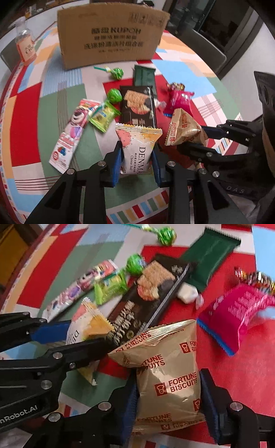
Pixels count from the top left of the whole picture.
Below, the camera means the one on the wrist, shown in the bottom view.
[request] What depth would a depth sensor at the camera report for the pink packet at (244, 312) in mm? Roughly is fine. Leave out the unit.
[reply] 113
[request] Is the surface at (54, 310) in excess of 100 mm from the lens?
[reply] yes
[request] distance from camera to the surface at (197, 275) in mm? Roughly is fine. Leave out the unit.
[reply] 168
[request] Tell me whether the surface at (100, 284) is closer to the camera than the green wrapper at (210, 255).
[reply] no
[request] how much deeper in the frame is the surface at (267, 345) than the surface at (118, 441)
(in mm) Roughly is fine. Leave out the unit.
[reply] 61
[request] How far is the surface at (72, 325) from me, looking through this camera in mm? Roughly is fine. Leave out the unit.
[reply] 141
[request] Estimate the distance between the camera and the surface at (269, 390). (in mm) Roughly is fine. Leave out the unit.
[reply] 115
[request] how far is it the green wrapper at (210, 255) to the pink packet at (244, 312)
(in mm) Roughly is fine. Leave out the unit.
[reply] 93
